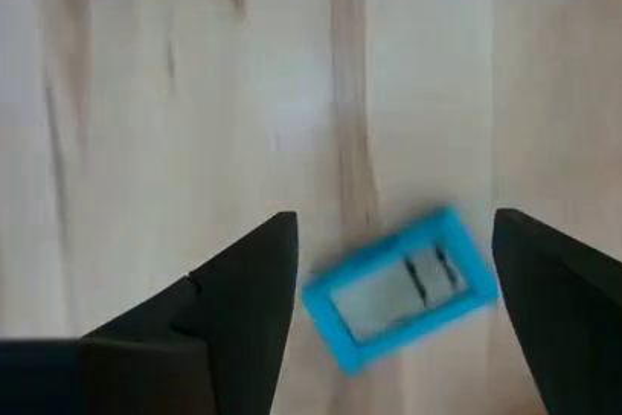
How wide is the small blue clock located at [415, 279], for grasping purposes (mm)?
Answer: 36
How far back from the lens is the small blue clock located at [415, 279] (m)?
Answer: 0.178
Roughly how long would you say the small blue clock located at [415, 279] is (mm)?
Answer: 64
